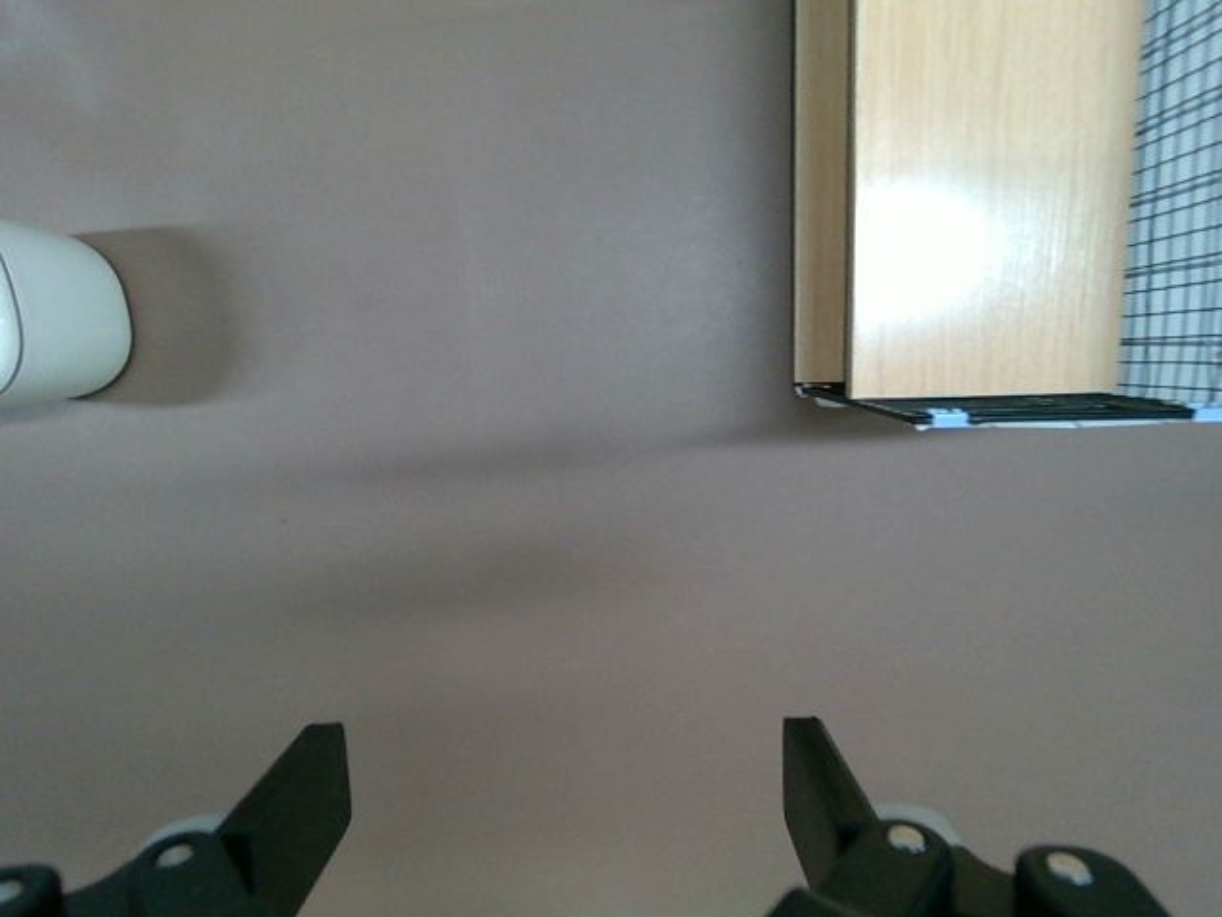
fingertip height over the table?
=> 44.2cm
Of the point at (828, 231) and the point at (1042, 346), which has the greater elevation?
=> the point at (1042, 346)
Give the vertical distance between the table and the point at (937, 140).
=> 15.6cm
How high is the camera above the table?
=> 58.7cm
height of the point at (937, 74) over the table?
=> 15.6cm
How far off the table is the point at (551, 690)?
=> 0.0cm
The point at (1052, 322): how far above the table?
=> 15.3cm
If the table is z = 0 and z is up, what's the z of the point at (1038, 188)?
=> 15.3cm
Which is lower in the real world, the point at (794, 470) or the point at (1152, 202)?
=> the point at (794, 470)
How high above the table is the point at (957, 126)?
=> 15.5cm
